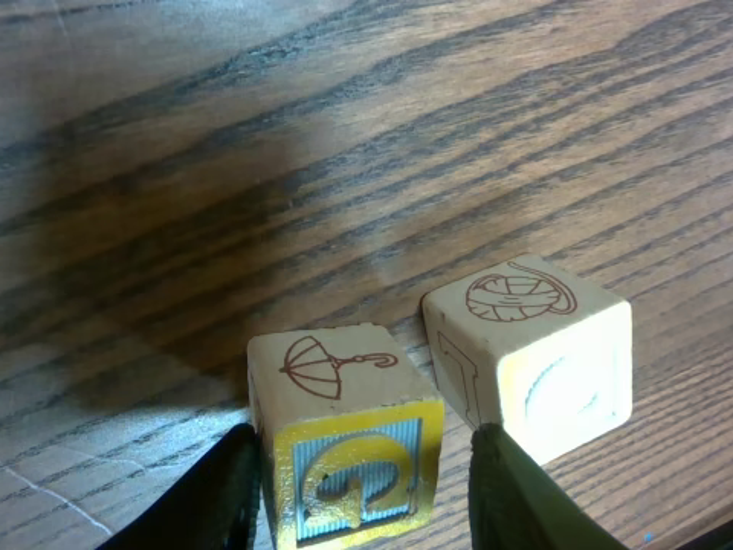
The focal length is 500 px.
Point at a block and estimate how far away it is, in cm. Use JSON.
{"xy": [529, 327], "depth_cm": 9.1}
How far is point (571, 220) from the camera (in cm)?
11.8
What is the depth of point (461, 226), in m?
0.109
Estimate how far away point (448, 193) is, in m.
0.105
